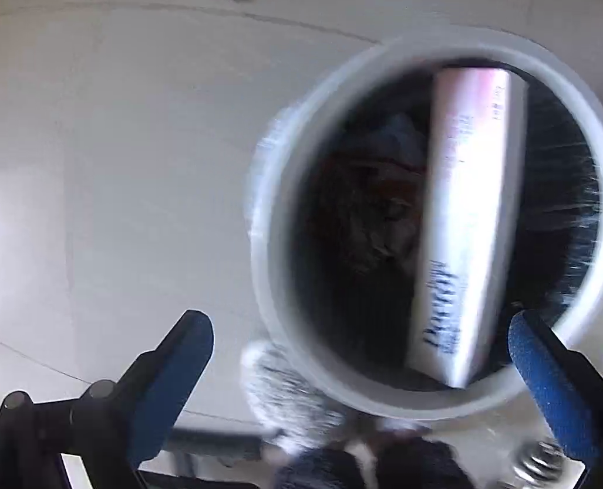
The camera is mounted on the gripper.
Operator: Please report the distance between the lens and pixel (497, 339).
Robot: Around 24.7 centimeters.
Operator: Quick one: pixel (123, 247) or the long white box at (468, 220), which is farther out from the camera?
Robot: Pixel (123, 247).
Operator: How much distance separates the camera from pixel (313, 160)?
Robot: Around 19.4 centimeters.
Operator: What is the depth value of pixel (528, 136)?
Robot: Around 23.1 centimeters.
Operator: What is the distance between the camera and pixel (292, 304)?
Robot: Around 20.9 centimeters.
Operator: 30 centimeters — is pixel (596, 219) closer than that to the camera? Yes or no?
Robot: Yes.
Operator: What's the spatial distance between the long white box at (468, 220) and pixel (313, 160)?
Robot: Around 10.2 centimeters.
